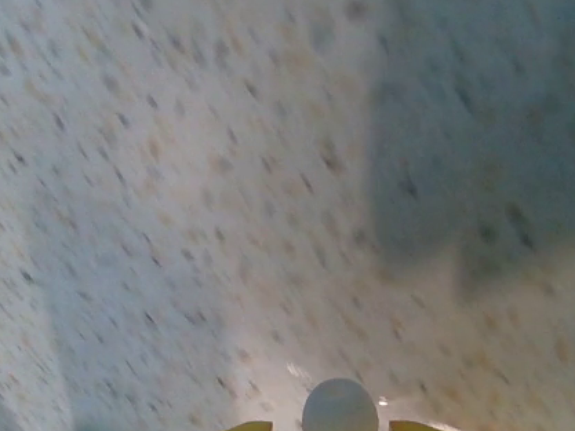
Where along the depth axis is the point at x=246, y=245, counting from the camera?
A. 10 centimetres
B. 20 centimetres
A
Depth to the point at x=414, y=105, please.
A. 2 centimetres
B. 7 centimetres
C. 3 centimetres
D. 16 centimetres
B
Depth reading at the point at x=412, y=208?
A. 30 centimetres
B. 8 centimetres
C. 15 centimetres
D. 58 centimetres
B
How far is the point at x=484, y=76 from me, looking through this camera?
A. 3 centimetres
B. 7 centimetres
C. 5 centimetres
B
